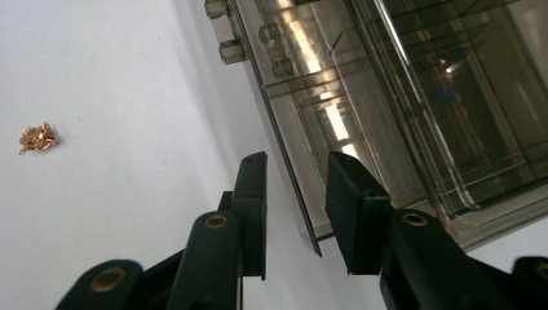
Give me the depth of the point at (x=287, y=211). Report lengths in cm.
Answer: about 18.0 cm
Pick the nearer of the point at (x=365, y=230) and the point at (x=98, y=89).
Answer: the point at (x=365, y=230)
Depth reading at the point at (x=304, y=230) in cm?
Answer: about 17.7 cm
What's the camera's distance to the point at (x=69, y=106) in cm?
Answer: about 17.9 cm
Where along the depth axis is the point at (x=248, y=91), counting from the camera in cm?
Answer: about 19.1 cm
How far is the point at (x=66, y=142) from me, looking through this camera in cm?
Answer: about 17.6 cm
How far are the point at (x=304, y=230) and the point at (x=248, y=91) from each other in cm?
Answer: about 9.9 cm
